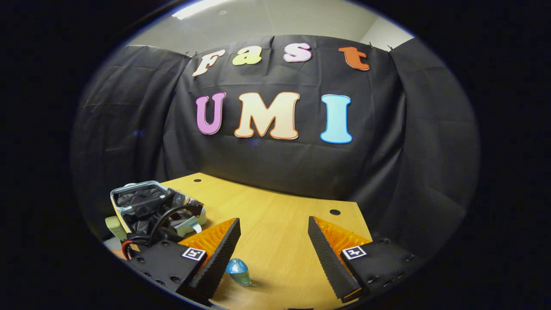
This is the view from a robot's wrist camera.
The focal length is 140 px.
<question>Tell me the distance from the viewpoint to the surface at (202, 95). I need it in centimetres. Digits only.</question>
<answer>83.8</answer>
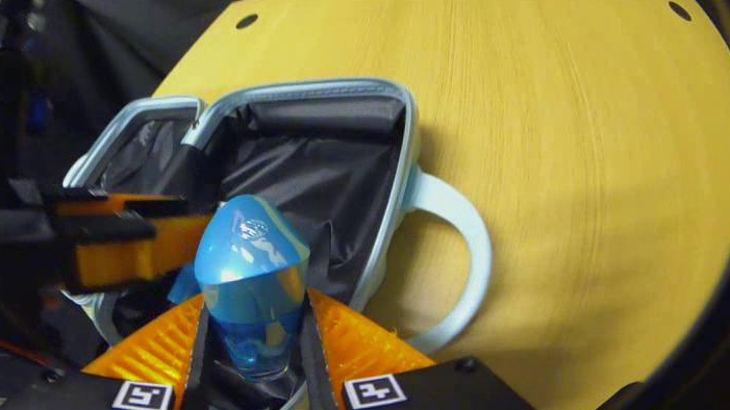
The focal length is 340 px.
<question>Tell me the distance from the viewpoint to the surface at (466, 100). I need it in centimetres. Digits only.</question>
<answer>34.6</answer>
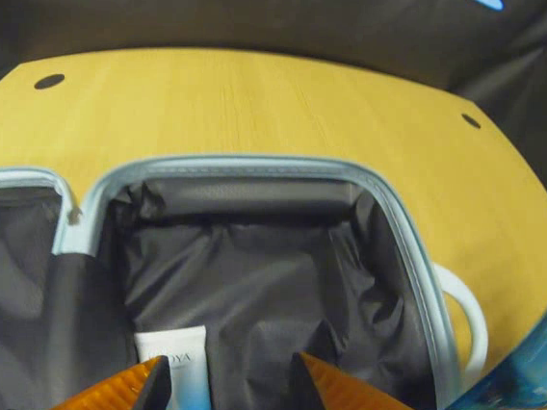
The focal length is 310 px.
<question>Tell me the distance from the viewpoint to the surface at (378, 251). I need it in centimetres. Digits only.</question>
<answer>22.8</answer>
